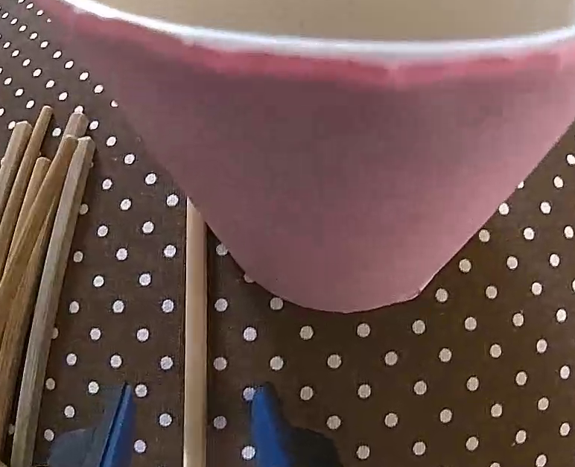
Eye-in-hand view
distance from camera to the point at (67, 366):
12.4 centimetres
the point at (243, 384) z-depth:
12.0 centimetres
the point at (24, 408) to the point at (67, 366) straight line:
2.1 centimetres
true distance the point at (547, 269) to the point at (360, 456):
7.8 centimetres
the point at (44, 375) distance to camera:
12.4 centimetres
